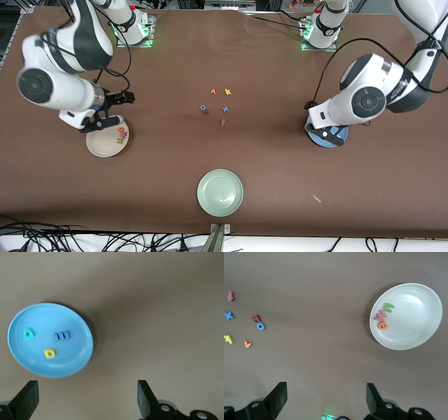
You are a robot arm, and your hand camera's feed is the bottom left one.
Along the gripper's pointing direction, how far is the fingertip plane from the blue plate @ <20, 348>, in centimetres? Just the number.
24.2
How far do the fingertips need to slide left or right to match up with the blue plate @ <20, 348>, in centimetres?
18.3 to the left
